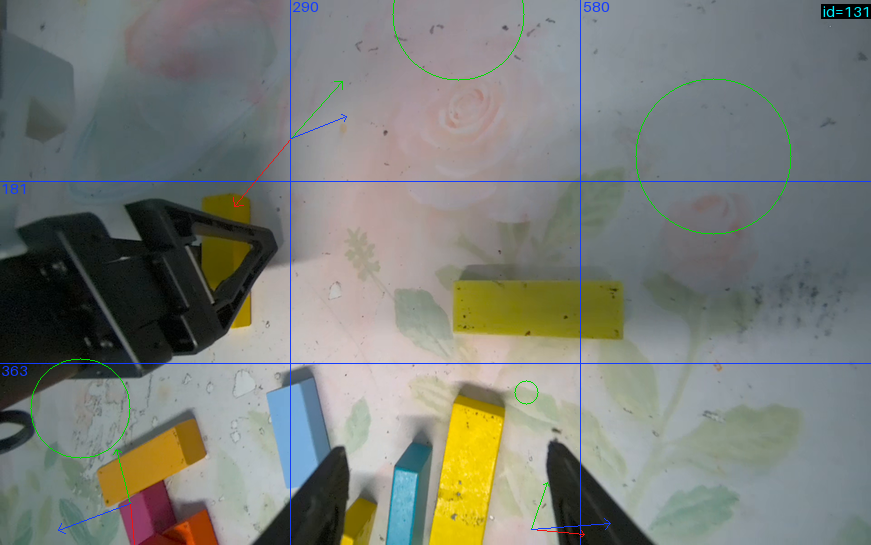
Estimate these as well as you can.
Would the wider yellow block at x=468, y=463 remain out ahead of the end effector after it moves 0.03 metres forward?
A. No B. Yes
B. Yes
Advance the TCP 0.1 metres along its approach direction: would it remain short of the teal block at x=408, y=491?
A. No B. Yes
A. No
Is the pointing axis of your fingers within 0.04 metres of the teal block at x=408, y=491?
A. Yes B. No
B. No
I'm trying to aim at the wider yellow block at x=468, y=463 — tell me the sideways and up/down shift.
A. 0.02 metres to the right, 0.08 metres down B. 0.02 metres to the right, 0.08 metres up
A. 0.02 metres to the right, 0.08 metres down
